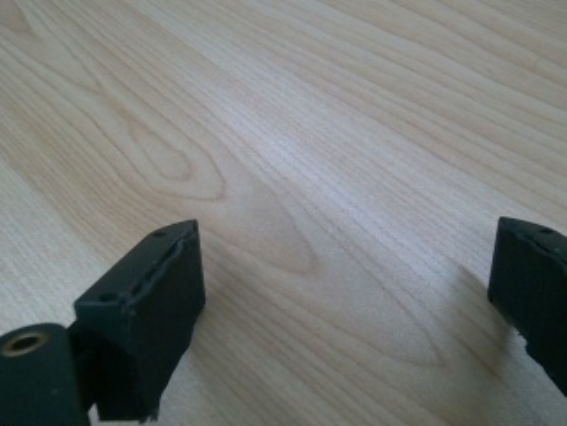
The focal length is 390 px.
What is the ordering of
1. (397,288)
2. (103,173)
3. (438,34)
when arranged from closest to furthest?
(397,288) → (103,173) → (438,34)

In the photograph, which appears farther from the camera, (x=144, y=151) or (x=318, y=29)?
(x=318, y=29)

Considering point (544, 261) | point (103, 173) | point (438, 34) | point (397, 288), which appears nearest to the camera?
point (544, 261)

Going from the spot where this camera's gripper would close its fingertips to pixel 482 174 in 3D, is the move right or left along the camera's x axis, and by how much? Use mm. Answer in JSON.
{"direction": "right", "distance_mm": 46}

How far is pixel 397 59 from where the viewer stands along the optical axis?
0.146m

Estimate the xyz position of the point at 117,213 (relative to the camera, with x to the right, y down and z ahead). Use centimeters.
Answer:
(-5.0, 0.0, 12.0)

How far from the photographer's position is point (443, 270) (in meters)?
0.104

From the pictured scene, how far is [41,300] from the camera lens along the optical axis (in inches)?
4.26

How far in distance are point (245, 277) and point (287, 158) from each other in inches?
1.65

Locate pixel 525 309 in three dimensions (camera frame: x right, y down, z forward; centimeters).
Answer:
(4.8, 1.9, 7.2)

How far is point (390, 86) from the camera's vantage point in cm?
13.9

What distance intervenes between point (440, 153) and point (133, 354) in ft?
0.345

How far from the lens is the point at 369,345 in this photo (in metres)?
0.096

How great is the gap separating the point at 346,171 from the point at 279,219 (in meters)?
0.027

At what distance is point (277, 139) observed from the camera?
0.428 feet

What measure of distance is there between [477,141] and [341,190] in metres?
0.051

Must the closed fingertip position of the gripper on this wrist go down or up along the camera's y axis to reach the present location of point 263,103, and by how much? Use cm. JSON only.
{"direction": "up", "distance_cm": 4.5}

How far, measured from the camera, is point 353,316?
0.100 m

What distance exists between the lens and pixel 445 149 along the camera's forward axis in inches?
4.87

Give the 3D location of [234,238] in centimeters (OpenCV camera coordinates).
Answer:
(-1.4, 0.7, 11.3)

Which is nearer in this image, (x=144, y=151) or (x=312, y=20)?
(x=144, y=151)

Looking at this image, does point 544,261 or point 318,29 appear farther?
point 318,29

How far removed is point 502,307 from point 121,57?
0.157 metres

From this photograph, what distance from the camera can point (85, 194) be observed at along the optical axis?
124 mm

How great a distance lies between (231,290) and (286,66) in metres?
0.088

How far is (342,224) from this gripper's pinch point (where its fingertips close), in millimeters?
4

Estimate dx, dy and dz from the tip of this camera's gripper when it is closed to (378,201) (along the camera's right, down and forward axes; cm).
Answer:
(1.1, -1.0, 0.5)
